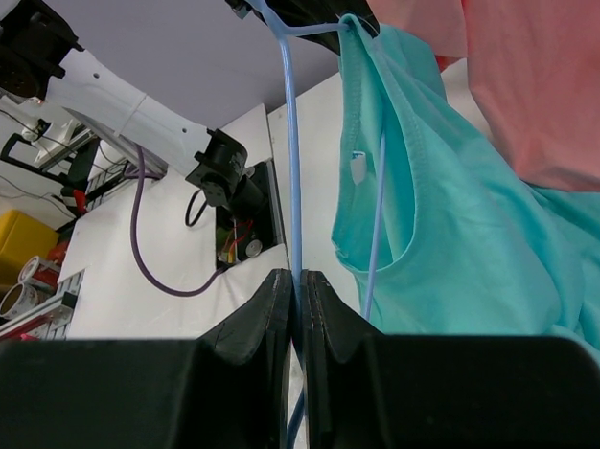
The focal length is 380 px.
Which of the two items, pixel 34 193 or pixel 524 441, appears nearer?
pixel 524 441

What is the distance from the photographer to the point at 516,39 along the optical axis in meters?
0.386

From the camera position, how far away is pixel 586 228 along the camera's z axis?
1.187ft

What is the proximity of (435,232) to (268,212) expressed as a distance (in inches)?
14.33

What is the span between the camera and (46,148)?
1363mm

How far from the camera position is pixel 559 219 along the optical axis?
0.383 m

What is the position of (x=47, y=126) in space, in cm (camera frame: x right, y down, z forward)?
(-90.8, -35.2, 133.5)

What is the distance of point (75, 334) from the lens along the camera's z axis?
2.345 ft

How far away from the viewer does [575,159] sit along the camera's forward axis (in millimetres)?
383

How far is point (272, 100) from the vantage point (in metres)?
0.814

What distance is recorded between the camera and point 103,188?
1023 millimetres

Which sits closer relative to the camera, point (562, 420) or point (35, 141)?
point (562, 420)

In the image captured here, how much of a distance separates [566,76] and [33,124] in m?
1.558

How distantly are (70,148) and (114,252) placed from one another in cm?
77.1

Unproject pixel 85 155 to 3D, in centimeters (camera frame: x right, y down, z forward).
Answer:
(-77.8, -25.1, 135.4)

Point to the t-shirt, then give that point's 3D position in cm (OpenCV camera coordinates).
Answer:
(444, 235), at (10.9, 0.9, 28.5)

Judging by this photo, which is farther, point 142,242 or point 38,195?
point 38,195

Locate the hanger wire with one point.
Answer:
(294, 159)

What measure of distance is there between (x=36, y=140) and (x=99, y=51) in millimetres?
873
